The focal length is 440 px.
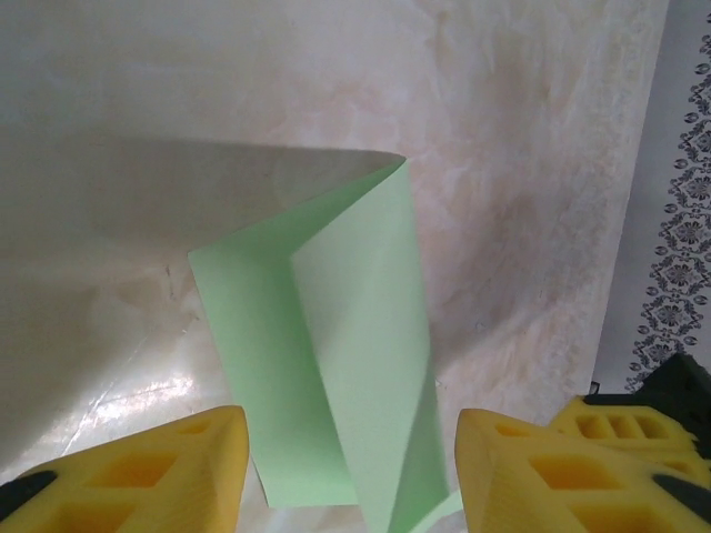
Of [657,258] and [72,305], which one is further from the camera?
[657,258]

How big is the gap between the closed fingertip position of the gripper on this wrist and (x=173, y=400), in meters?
0.05

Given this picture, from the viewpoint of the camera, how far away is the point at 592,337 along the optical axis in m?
0.57

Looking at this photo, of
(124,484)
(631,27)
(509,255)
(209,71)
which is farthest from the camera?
(631,27)

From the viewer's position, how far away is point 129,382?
0.10 m

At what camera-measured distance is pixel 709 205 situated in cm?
56.8

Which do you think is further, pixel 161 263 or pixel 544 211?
pixel 544 211

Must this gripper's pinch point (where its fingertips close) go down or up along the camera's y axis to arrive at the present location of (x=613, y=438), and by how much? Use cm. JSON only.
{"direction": "down", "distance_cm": 3.2}

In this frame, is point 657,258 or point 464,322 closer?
point 464,322

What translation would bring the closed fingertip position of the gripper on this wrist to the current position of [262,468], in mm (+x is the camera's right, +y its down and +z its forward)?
(-28, 29, 46)

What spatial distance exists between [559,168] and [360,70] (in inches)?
9.31

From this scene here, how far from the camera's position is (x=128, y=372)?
0.339 ft

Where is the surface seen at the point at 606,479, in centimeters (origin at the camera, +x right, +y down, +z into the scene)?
(3.9, 3.2, 6.6)

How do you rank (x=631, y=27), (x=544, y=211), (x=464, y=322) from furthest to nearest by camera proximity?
1. (x=631, y=27)
2. (x=544, y=211)
3. (x=464, y=322)

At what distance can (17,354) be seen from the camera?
85 millimetres

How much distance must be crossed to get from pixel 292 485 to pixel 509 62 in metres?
0.22

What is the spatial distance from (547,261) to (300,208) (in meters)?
0.27

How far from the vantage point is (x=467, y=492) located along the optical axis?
0.287ft

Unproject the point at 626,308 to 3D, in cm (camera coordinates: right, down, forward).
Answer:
(41.1, 5.6, 64.1)

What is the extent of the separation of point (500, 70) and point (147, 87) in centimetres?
18.5

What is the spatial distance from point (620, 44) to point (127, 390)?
47.2cm

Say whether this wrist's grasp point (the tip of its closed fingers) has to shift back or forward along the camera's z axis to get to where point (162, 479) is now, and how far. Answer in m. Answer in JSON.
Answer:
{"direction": "back", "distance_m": 0.030}

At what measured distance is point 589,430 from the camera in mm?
179

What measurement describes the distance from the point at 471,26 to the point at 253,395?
0.582 feet

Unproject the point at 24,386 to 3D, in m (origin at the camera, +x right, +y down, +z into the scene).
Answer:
(-0.065, 0.024, 0.088)

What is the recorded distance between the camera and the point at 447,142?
193 mm

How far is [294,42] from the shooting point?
0.398 feet
